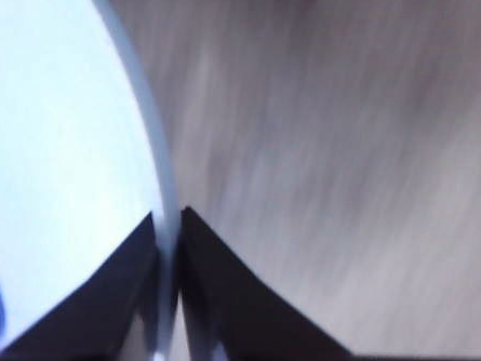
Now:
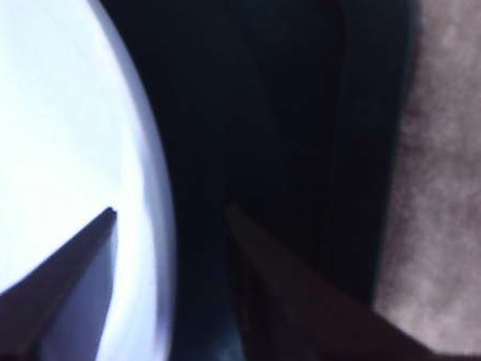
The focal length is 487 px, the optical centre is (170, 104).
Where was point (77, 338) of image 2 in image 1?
on the gripper
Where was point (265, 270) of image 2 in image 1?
on the gripper
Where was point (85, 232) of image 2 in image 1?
on the gripper
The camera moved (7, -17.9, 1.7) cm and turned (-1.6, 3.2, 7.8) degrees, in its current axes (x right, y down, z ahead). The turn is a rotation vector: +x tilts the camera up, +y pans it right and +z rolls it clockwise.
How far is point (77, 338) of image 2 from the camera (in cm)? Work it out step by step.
In image 1: it moves with the camera, so can't triangulate
Estimated depth ≈ 8.5 cm
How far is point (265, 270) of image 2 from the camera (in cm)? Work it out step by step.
In image 1: it moves with the camera, so can't triangulate
Estimated depth ≈ 8.9 cm
